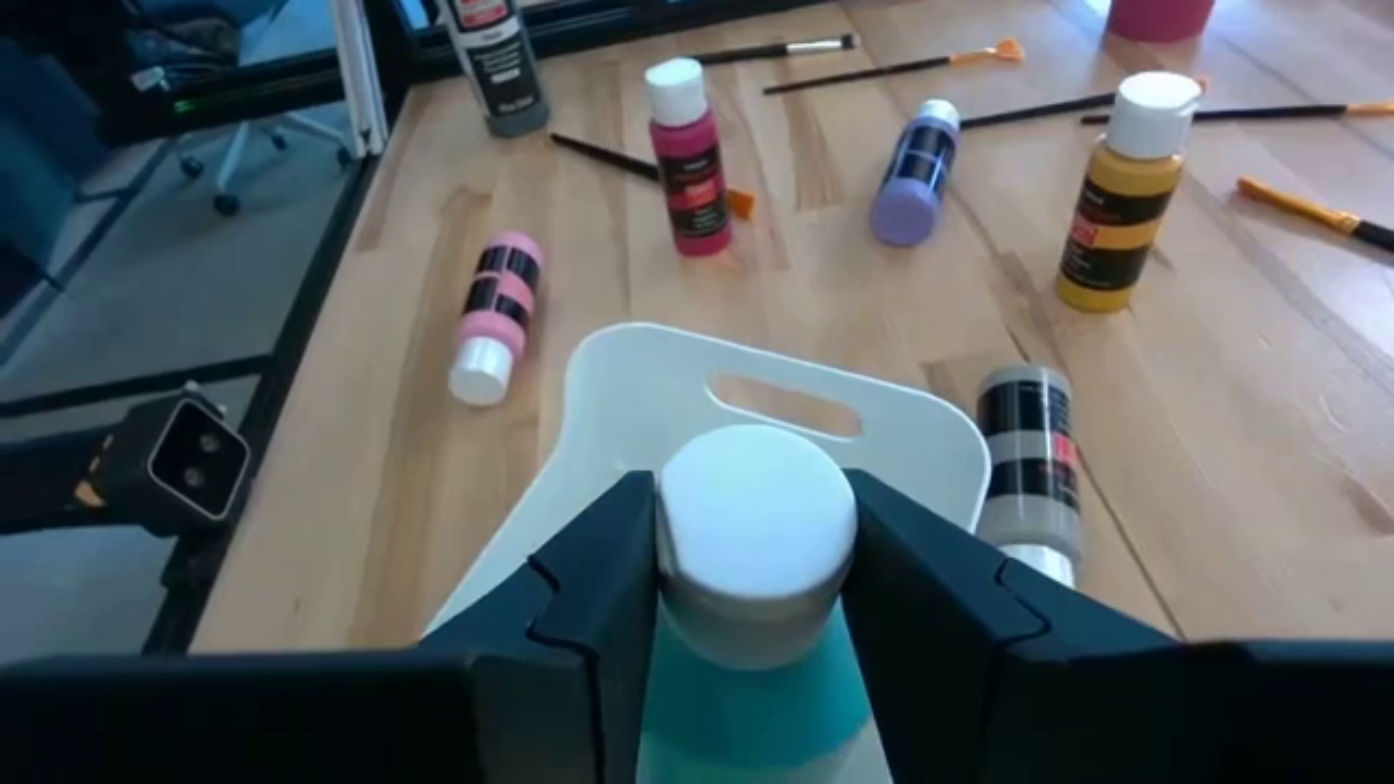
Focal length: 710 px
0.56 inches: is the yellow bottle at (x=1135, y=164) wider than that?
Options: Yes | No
Yes
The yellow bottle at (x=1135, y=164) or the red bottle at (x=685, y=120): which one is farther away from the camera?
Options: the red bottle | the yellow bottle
the red bottle
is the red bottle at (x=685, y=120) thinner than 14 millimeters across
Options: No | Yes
No
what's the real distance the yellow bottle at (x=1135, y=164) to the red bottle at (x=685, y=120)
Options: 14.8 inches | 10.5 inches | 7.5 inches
7.5 inches
